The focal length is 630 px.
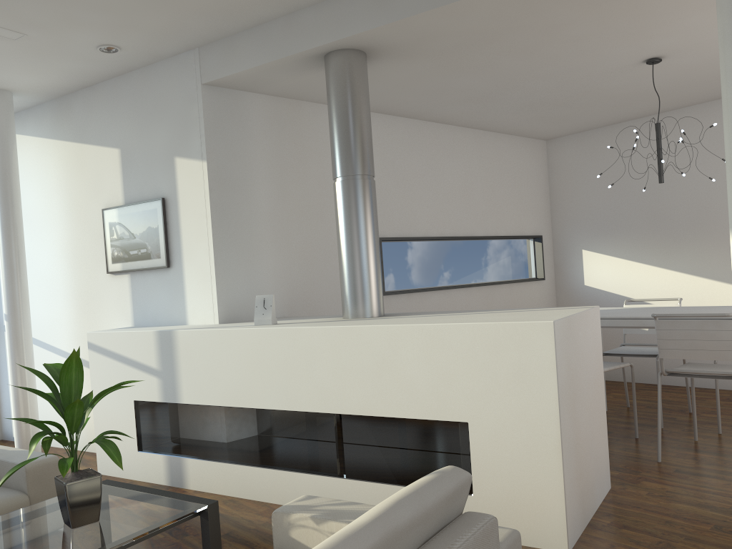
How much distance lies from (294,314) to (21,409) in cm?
187

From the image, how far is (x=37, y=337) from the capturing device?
456 cm

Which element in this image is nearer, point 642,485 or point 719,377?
point 642,485

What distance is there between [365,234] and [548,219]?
3169mm

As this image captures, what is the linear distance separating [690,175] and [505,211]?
1.44 meters

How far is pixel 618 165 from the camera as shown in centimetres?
537

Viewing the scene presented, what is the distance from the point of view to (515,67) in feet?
12.0

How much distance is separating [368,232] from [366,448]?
108 centimetres

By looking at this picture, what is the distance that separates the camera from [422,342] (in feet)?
8.40

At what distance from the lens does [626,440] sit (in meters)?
3.67

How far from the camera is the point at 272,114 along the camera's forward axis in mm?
3878

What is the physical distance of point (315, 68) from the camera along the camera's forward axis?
3.43m

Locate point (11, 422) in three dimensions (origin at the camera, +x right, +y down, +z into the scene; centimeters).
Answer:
(-269, 99, 481)

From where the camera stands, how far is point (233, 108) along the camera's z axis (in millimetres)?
3698

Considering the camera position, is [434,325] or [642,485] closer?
[434,325]

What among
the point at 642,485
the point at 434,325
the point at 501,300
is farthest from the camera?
the point at 501,300

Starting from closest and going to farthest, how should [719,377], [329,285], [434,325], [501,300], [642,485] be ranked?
[434,325], [642,485], [719,377], [329,285], [501,300]

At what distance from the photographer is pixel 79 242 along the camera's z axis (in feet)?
13.9

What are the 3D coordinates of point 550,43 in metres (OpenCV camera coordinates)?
(0.96, -1.29, 3.30)

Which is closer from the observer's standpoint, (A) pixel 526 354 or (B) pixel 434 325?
(A) pixel 526 354

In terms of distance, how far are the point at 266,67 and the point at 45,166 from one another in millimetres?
2008

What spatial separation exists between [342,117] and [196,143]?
95 cm

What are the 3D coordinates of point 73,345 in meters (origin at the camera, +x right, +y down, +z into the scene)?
(-2.00, 0.37, 4.33)
